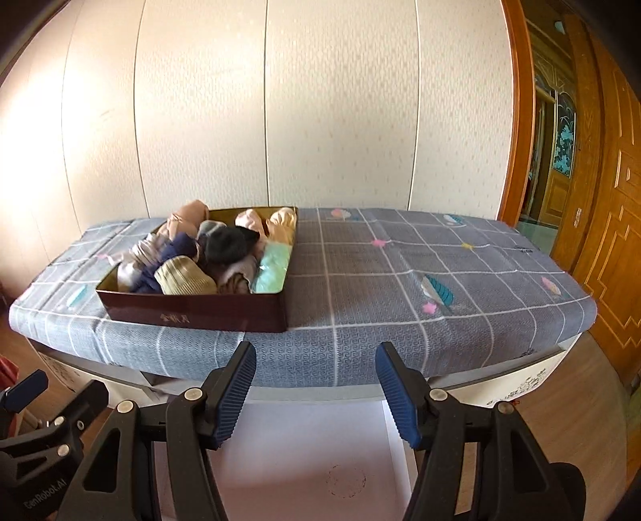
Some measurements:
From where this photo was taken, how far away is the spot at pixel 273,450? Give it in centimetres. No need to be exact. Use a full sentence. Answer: Measured from the camera, the spot at pixel 273,450 is 35 centimetres away.
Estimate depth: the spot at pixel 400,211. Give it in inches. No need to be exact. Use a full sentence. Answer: Looking through the camera, the spot at pixel 400,211 is about 23 inches away.
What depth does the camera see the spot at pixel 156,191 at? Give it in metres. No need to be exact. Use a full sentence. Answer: The spot at pixel 156,191 lies at roughly 0.57 metres from the camera.
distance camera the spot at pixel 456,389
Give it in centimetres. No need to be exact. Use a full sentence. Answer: The spot at pixel 456,389 sits 34 centimetres from the camera.
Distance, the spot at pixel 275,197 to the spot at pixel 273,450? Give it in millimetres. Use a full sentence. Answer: The estimated distance from the spot at pixel 273,450 to the spot at pixel 275,197 is 569 millimetres.
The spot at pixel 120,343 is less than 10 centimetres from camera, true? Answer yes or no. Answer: no
